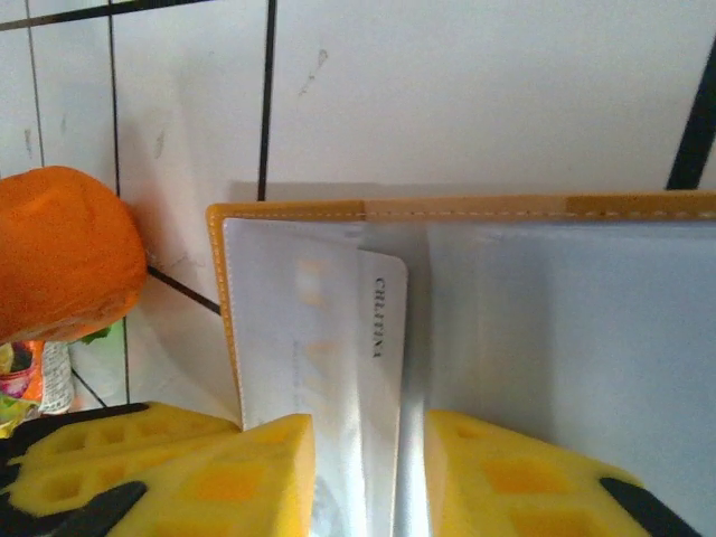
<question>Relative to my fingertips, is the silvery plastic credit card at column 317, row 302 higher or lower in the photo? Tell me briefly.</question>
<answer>The silvery plastic credit card at column 317, row 302 is higher in the photo.</answer>
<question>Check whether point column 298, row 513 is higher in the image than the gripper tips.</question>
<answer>No.</answer>
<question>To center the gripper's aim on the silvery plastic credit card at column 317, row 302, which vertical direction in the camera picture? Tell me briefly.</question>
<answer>Up, in the camera frame.</answer>
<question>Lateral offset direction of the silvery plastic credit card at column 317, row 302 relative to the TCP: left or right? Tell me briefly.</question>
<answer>Left, as far as I can tell.</answer>
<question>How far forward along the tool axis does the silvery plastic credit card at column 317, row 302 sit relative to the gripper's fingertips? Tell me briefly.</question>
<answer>That'd be 2.6 centimeters.</answer>
